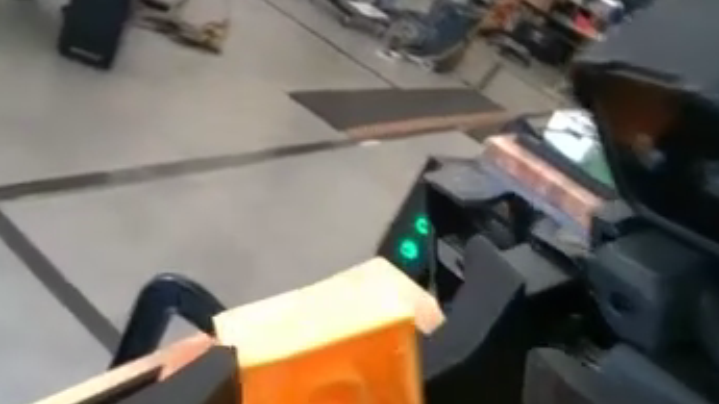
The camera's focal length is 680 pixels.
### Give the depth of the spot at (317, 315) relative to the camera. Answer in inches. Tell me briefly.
Its depth is about 4.7 in.

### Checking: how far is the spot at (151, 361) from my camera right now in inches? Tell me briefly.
Looks like 19.6 in.

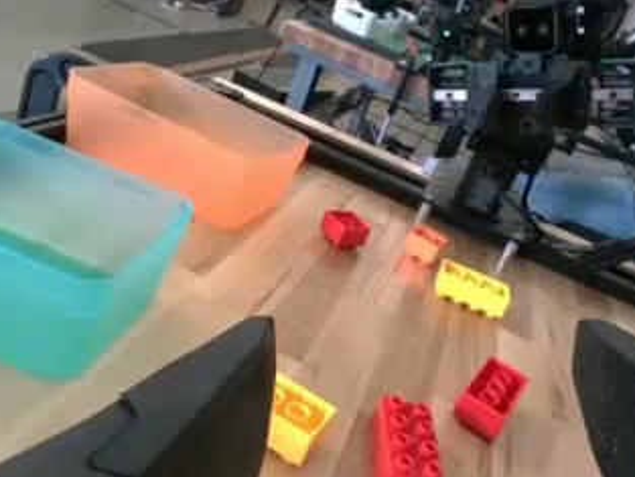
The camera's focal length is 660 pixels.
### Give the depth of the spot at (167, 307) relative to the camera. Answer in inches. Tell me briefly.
Its depth is about 16.7 in.

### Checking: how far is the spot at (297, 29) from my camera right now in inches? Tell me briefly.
Looks like 70.7 in.

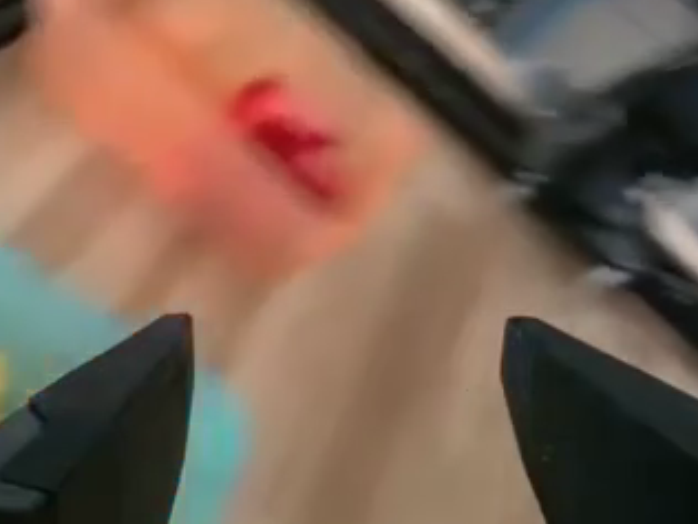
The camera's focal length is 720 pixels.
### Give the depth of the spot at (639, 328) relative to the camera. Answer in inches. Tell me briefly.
Its depth is about 23.1 in.

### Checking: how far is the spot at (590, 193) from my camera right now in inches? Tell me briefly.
Looks like 22.5 in.

